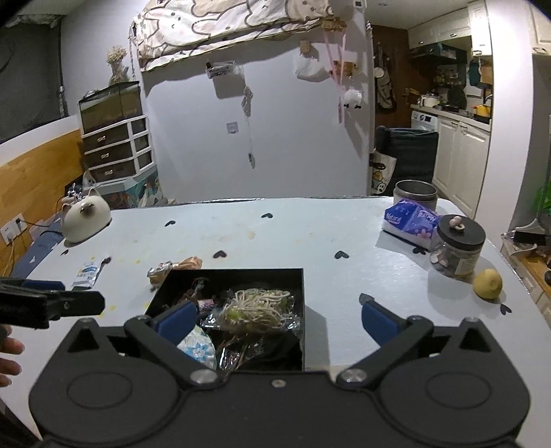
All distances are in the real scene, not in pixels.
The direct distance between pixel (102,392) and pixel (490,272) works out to 47.4 centimetres.
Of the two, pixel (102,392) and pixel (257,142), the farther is pixel (257,142).
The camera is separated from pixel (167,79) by 101.1 centimetres.
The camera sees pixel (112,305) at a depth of 38.2 centimetres.
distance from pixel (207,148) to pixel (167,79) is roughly 43.8 centimetres
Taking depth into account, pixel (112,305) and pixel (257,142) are 102.0 centimetres apart.
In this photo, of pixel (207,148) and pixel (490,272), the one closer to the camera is pixel (490,272).
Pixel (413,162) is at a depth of 119.8 centimetres.
